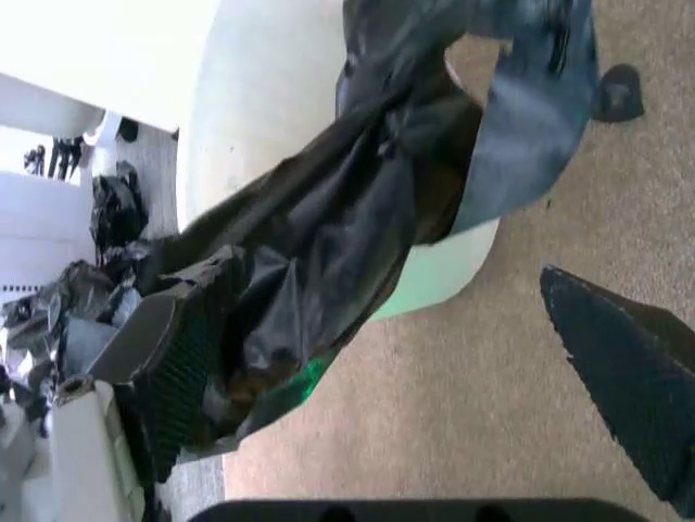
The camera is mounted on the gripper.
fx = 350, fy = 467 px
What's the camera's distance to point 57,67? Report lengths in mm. 643 mm
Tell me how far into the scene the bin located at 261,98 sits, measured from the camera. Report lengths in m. 0.38 m
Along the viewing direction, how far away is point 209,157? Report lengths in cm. 36 cm
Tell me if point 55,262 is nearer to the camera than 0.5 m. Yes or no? no
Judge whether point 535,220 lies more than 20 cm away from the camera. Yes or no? yes
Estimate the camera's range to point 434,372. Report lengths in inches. 18 in
